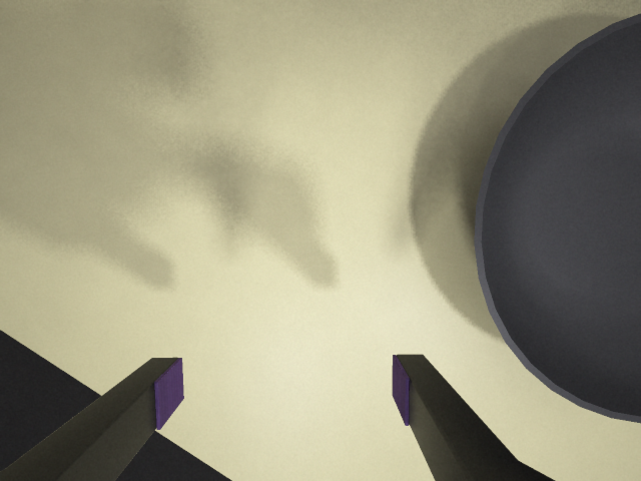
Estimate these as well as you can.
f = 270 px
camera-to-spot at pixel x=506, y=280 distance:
13.4 cm
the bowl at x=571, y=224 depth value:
14.0 cm
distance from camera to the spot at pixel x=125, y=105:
13.8 cm
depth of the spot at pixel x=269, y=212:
14.3 cm
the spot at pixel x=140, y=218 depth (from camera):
14.3 cm
